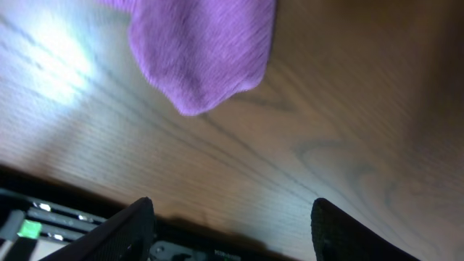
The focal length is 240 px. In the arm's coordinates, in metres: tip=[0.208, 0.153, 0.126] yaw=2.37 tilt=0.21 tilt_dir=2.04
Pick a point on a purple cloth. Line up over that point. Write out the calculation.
Purple cloth: pixel (200, 39)
Where the gripper would land: (203, 107)
Error right in the image ≈ 0.001 m
Error up in the image ≈ 0.052 m
Image right, in the arm's axes = (cos(yaw), sin(yaw)) = (cos(2.37), sin(2.37)) = (-0.717, 0.697)
Image up, in the arm's axes = (-sin(yaw), cos(yaw)) = (-0.697, -0.717)
Move = error right × image right + error up × image up = 0.001 × (-0.717, 0.697) + 0.052 × (-0.697, -0.717) = (-0.037, -0.037) m
Goal = tip + move = (0.208, 0.153) + (-0.037, -0.037) = (0.171, 0.116) m
Distance to move = √((-0.037)² + (-0.037)²) = 0.052 m
Lined up to begin with (within 0.02 m)? 0.052 ≥ 0.02, so no
